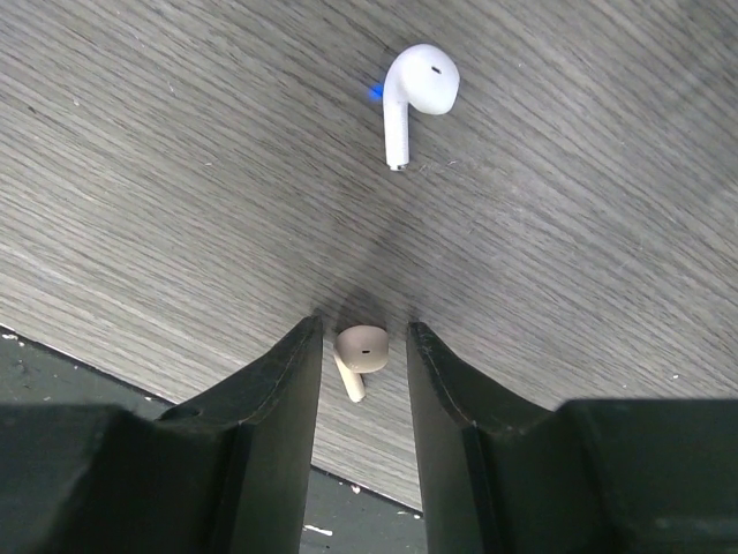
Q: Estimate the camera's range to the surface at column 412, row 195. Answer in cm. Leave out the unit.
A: 13.2
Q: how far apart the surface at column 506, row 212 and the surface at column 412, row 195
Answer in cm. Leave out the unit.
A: 2.9
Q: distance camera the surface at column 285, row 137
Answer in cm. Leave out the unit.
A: 12.5
